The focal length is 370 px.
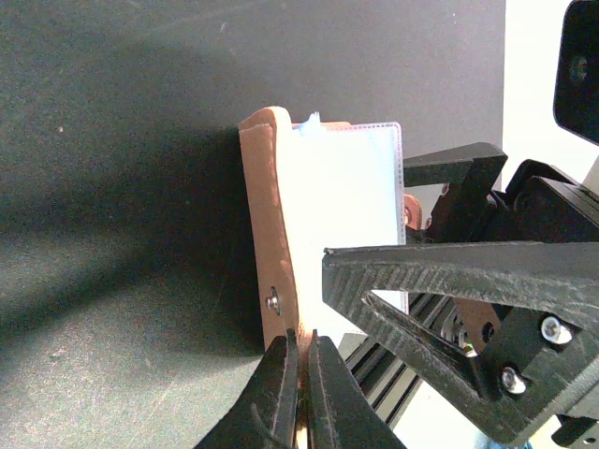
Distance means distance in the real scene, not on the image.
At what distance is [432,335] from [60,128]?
0.124m

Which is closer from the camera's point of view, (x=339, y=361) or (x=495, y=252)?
(x=339, y=361)

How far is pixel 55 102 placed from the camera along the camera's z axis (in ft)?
0.313

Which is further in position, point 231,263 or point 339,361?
point 231,263

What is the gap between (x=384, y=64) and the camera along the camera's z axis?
23.9 centimetres

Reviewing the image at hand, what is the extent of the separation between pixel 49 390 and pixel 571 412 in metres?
0.145

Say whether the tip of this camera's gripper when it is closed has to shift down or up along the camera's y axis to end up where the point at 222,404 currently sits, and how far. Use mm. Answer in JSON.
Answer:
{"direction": "down", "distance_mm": 39}

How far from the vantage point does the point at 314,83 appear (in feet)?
0.599

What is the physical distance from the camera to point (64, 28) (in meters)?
0.096

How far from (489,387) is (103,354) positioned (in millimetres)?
118

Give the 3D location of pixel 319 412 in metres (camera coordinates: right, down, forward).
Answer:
(0.003, 0.032, 0.062)

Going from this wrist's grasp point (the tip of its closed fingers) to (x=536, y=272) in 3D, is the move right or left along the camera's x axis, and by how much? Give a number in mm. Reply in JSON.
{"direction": "right", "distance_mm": 57}

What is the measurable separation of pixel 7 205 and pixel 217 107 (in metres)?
0.074

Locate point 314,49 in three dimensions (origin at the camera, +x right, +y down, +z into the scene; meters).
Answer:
(0.007, -0.088, 0.180)

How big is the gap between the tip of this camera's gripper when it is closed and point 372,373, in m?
0.196

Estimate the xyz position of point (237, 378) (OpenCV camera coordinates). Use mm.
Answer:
(-27, 64, 155)

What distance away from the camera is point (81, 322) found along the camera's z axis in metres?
0.104

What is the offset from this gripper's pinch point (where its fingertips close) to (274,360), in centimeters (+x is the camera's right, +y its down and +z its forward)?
(-0.6, -0.5, -1.9)

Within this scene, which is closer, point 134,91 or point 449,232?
point 134,91

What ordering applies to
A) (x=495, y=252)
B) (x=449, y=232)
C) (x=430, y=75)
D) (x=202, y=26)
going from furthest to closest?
(x=430, y=75) > (x=449, y=232) > (x=202, y=26) > (x=495, y=252)

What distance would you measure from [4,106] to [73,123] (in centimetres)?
1.5

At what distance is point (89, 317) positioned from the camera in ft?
0.348

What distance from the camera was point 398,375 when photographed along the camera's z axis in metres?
0.297

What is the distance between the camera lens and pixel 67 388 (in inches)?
4.04

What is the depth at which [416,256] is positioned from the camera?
0.101 meters

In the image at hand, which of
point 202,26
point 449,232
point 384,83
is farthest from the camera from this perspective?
point 384,83
